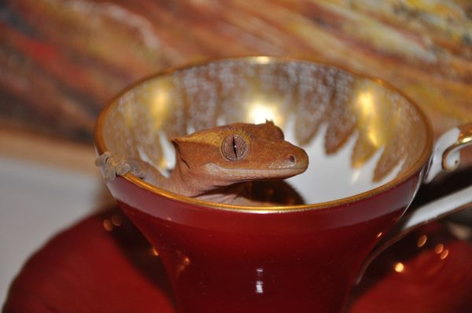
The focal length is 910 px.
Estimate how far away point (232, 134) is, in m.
0.221
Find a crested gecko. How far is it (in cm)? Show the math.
Location: (219, 162)
Edges: (104, 173), (307, 156)
Span in pixels = √((307 - 104)² + (173 - 156)²) = 204 px
Actual span ≈ 5.0 cm
Distance = focal length · actual span / span in pixels = 910 · 5.0 / 204 = 22.3 cm
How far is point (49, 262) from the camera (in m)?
0.261
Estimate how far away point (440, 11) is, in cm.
29.9
